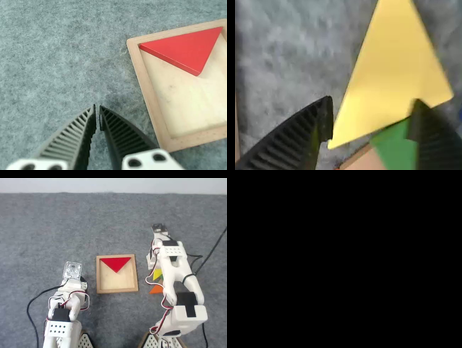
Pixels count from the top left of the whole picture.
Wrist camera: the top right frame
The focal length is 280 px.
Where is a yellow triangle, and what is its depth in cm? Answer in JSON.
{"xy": [393, 63], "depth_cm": 13.3}
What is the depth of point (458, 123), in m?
0.148
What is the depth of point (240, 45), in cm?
13.7
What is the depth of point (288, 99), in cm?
14.6
